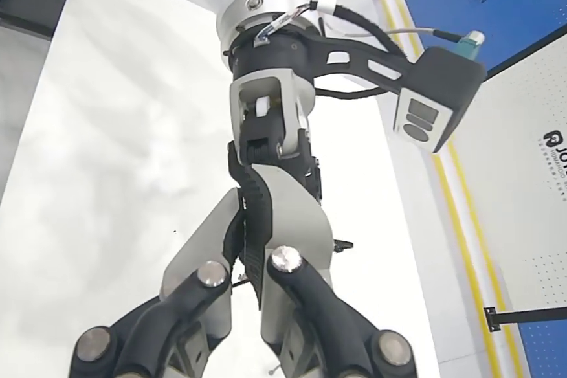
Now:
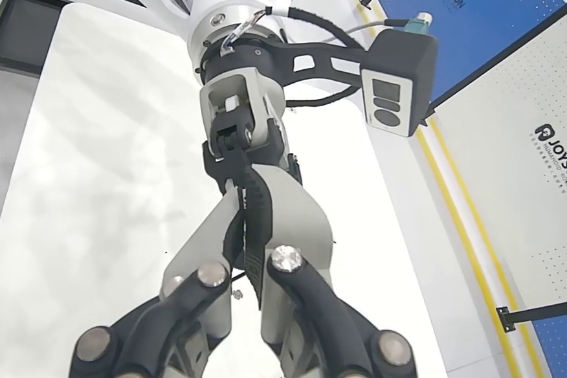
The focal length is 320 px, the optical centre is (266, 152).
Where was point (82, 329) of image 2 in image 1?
[85, 305]
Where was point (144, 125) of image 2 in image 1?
[157, 98]
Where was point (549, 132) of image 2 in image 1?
[557, 139]
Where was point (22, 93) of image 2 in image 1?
[30, 54]
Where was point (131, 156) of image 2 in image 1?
[143, 130]
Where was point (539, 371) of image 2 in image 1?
[519, 372]
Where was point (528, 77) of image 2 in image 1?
[543, 81]
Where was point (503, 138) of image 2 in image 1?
[510, 140]
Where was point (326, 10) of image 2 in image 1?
out of view
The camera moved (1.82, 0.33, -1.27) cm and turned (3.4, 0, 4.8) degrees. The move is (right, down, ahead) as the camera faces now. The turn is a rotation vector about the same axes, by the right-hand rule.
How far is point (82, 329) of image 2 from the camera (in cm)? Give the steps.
In image 1: (85, 305)
Lens distortion: too large to triangulate
Estimated depth: about 25.9 cm
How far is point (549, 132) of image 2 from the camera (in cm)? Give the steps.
In image 1: (557, 139)
Lens distortion: too large to triangulate
Estimated depth: about 124.7 cm
